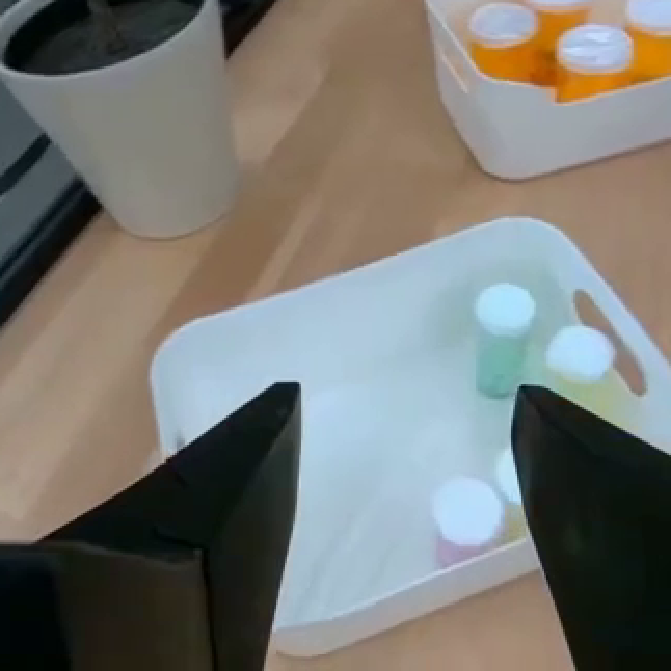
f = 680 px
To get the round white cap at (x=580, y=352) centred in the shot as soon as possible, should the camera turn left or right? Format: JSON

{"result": "right"}

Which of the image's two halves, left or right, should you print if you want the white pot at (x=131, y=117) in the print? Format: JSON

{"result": "left"}

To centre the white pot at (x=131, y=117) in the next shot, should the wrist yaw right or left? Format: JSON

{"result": "left"}

